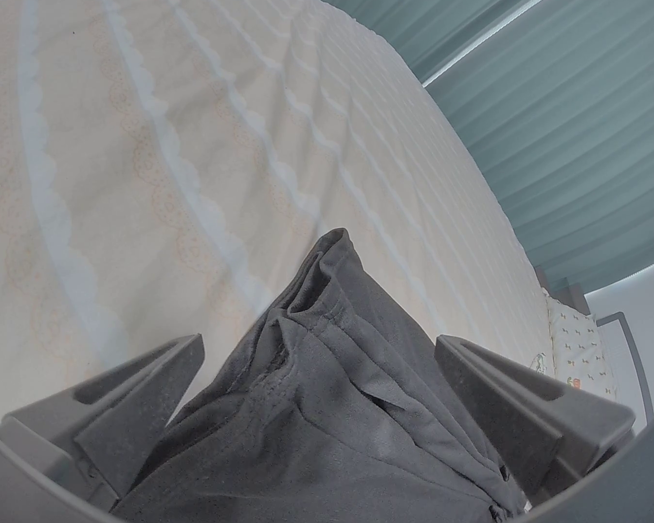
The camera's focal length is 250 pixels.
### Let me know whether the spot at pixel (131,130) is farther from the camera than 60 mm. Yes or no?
Yes

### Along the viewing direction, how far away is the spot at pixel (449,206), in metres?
Roughly 0.447 m.

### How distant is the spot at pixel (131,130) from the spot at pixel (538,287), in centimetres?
Just about 166.6 cm.

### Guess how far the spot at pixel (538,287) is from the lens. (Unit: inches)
Around 45.6 in.

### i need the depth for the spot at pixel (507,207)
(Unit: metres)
The camera is 1.368 m from the spot at pixel (507,207).

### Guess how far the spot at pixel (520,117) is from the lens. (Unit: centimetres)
105.5 cm, roughly.

